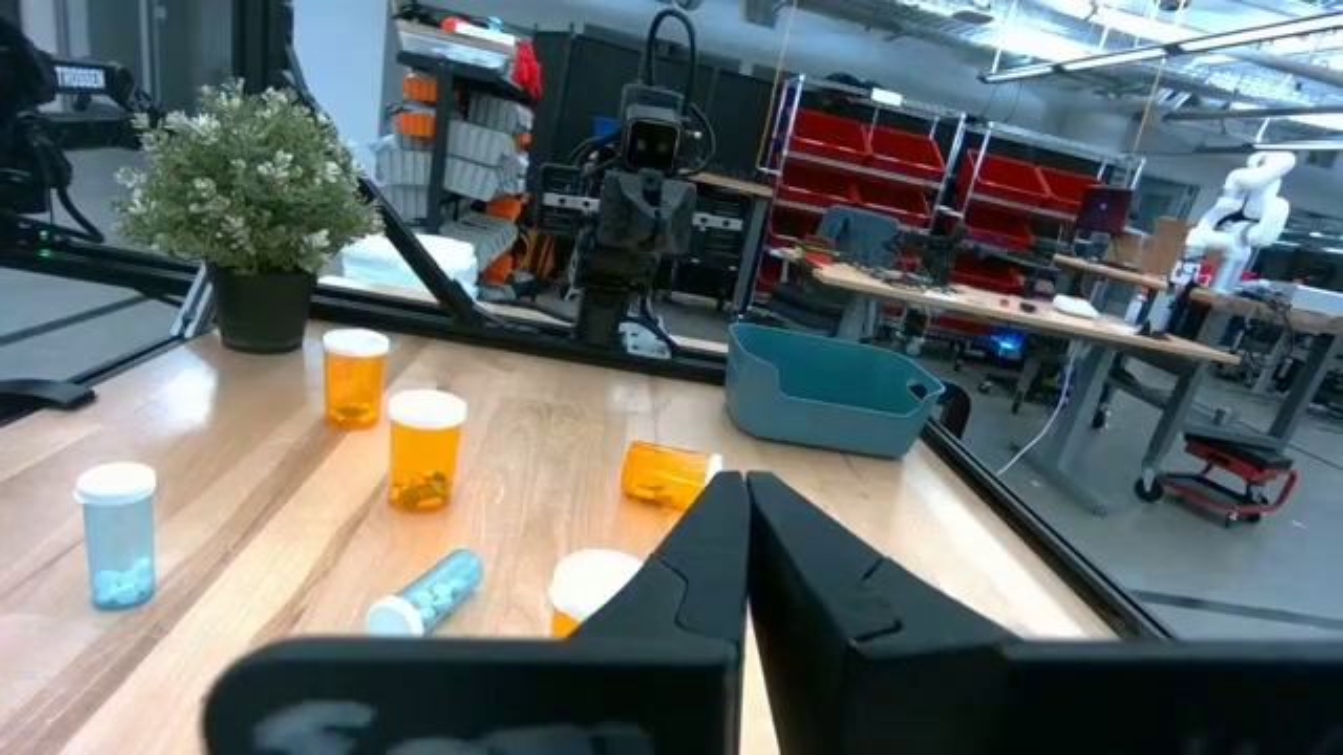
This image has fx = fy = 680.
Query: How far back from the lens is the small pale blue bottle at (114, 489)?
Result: Around 11 in
